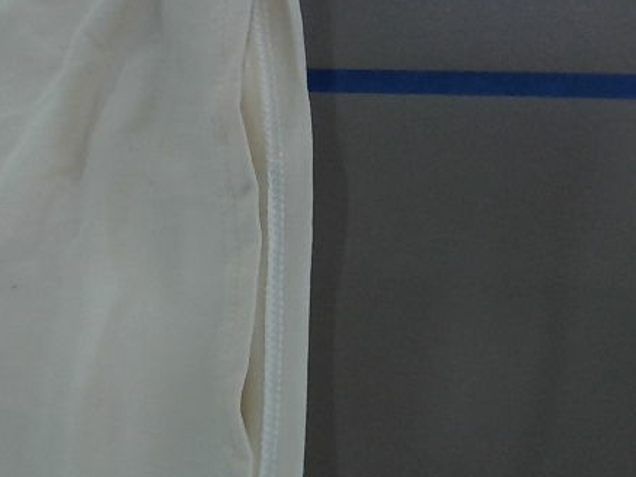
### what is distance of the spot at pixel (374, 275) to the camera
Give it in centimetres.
Estimated at 28 cm.

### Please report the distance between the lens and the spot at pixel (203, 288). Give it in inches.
That's 11 in.

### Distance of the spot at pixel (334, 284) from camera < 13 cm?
no

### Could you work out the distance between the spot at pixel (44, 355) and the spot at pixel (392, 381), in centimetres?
Somewhere around 15 cm.

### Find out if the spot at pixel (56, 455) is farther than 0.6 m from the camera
no

